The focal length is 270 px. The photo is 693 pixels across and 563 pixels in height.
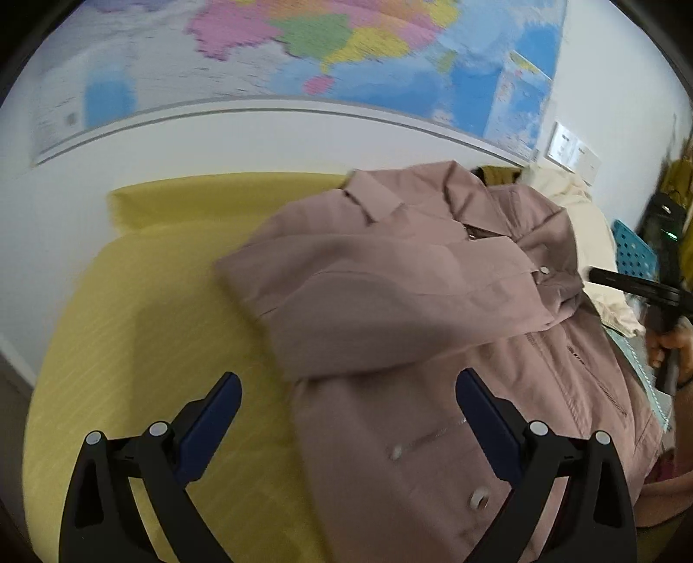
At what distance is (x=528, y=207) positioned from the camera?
0.33 m

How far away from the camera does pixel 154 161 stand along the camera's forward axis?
28.9cm

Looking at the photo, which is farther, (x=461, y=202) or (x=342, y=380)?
(x=461, y=202)

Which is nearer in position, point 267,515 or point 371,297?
point 267,515

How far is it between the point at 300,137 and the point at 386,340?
0.30 meters

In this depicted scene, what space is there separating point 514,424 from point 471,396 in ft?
0.08

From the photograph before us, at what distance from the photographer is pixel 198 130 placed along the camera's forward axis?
28.3cm

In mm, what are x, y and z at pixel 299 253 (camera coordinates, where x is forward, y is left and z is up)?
(219, 40, 34)

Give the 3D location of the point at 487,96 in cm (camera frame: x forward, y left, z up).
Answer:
(28.9, -22.1, 31.3)

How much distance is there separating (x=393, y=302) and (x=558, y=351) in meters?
0.19

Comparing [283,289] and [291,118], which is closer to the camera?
[283,289]

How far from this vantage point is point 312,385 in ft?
0.50

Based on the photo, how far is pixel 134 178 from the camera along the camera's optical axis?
11.47 inches

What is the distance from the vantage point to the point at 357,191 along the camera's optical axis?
305 millimetres

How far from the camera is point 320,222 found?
0.26 metres

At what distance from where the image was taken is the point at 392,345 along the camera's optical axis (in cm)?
17.8

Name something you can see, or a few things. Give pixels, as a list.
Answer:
- map (303, 56)

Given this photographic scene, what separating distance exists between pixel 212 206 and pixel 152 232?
3.64 inches
